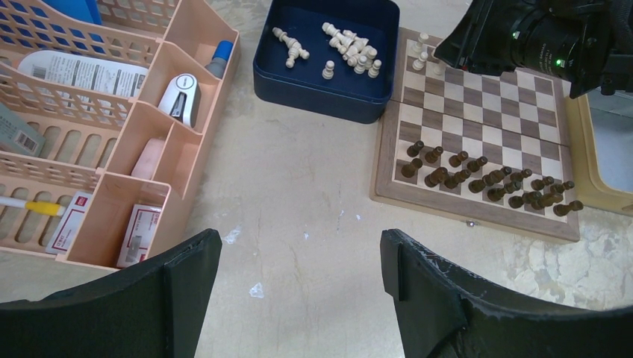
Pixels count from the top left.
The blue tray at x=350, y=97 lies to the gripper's right.
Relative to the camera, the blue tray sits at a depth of 16.1 in.
